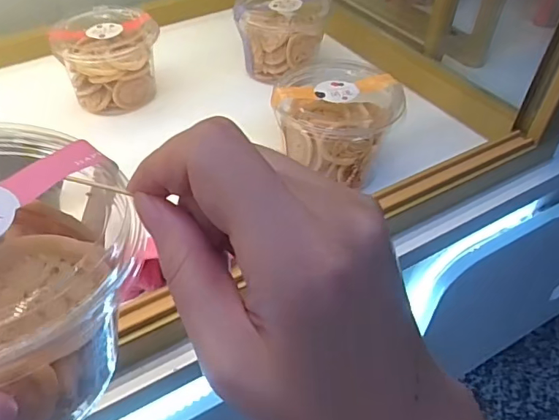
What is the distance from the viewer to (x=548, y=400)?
38.74 inches

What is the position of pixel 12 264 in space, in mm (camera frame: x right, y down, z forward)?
(-89, 18, 158)

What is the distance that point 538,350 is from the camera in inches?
41.85

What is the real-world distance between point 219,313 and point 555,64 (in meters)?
0.425

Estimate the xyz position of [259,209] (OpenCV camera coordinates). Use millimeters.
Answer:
(-5, 0, 125)

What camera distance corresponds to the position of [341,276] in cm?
12.4

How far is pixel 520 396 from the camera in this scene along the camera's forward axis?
0.989 metres

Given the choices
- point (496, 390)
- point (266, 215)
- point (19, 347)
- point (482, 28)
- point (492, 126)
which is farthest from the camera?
point (496, 390)

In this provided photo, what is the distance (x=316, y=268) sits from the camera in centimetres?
12.2

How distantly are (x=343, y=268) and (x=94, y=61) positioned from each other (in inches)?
18.86

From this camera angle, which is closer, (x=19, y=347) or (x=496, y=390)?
(x=19, y=347)

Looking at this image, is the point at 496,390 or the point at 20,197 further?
the point at 496,390

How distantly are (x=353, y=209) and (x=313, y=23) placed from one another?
1.601 feet

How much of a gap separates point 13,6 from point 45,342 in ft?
2.671

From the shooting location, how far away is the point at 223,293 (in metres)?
0.145

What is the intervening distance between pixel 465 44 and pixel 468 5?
0.047m

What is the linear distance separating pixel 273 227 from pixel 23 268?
3.70 inches

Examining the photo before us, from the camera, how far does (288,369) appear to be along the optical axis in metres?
0.137

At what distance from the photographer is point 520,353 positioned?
1.047 meters

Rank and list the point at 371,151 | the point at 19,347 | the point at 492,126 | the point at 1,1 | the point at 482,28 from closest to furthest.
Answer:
the point at 19,347
the point at 371,151
the point at 492,126
the point at 482,28
the point at 1,1

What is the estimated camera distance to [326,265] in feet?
0.403

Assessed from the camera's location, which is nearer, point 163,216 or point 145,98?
point 163,216

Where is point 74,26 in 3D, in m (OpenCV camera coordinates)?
(-0.232, -0.207, 0.534)
